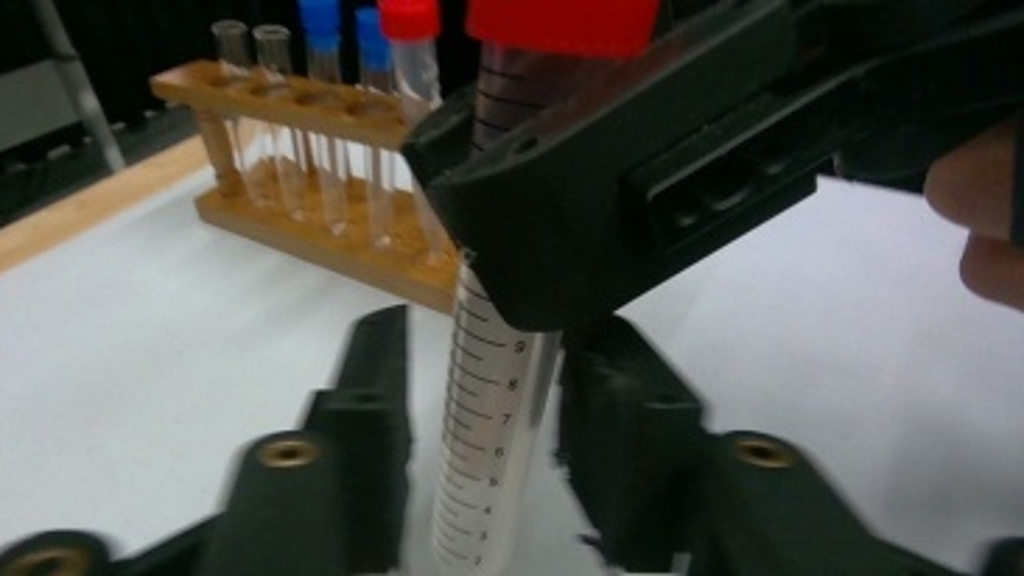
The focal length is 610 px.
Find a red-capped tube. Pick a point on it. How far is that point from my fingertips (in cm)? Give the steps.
Where the fingertips would meet: at (486, 372), depth ~ 11.2 cm
Red-capped tube: at (602, 29), depth ~ 7.0 cm
Forward = object depth - fingertip depth = 7.0 - 11.2 = -4.2 cm
Right of the fingertips ~ 1.0 cm
Down from the fingertips ~ -4.2 cm
Distance = sqrt(forward**2 + right**2 + down**2) = sqrt((-4.2)**2 + 1.0**2 + (-4.2)**2) = 6.0 cm
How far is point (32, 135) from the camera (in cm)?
151.4
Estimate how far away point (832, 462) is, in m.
0.21
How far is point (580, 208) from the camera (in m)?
0.07
